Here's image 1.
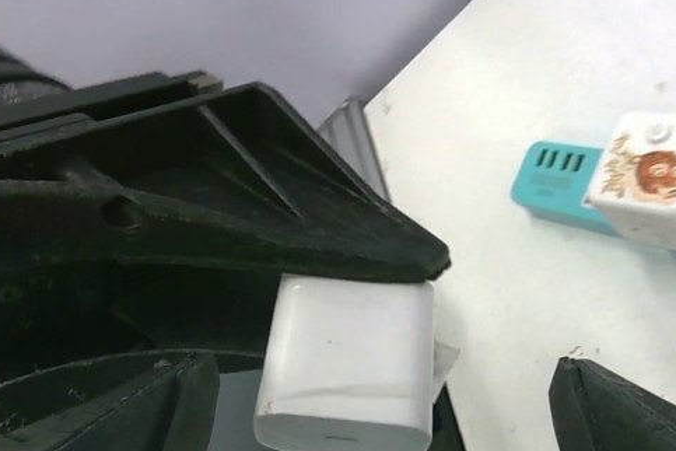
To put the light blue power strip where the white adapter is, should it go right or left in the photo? left
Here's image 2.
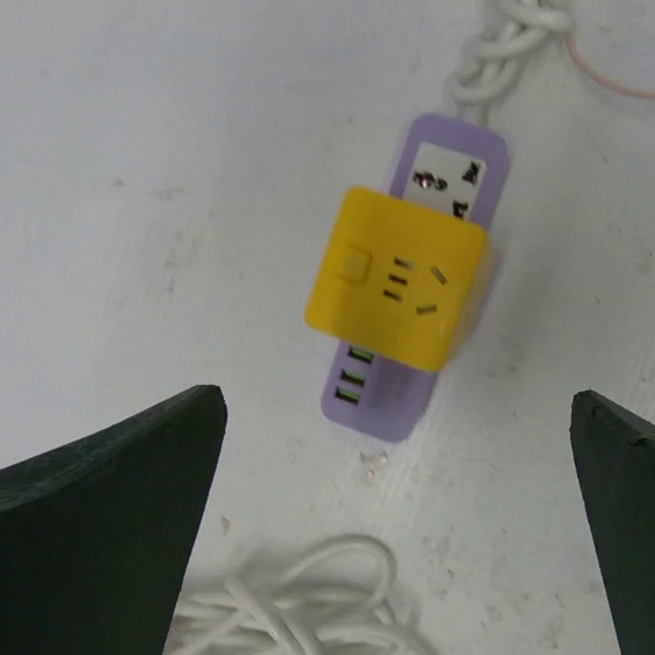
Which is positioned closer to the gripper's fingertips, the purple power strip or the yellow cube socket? the yellow cube socket
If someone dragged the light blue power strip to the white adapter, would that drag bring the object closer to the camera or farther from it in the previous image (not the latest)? closer
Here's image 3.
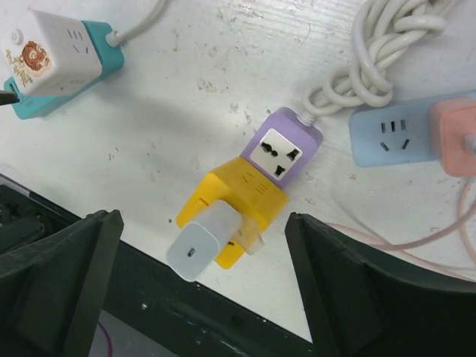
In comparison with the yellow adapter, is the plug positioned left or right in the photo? right
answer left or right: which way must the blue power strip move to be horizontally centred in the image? right
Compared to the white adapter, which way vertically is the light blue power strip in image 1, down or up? up
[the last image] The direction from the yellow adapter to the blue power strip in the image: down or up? up
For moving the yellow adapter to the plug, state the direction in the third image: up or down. up
